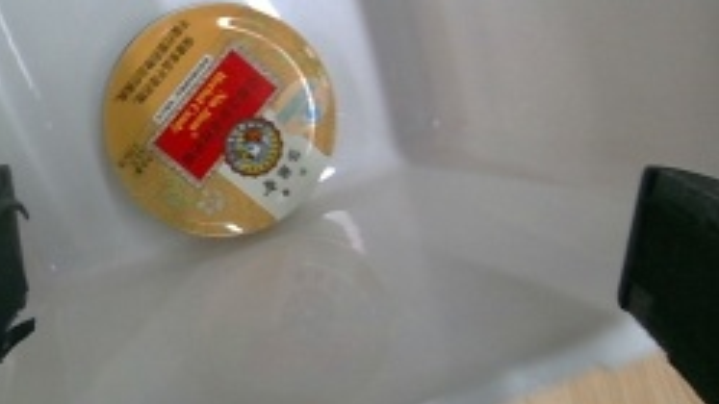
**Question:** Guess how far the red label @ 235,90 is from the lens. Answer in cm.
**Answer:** 19.9 cm

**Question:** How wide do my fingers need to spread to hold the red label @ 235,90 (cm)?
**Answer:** 1.5 cm

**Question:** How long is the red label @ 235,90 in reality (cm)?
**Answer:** 3.8 cm

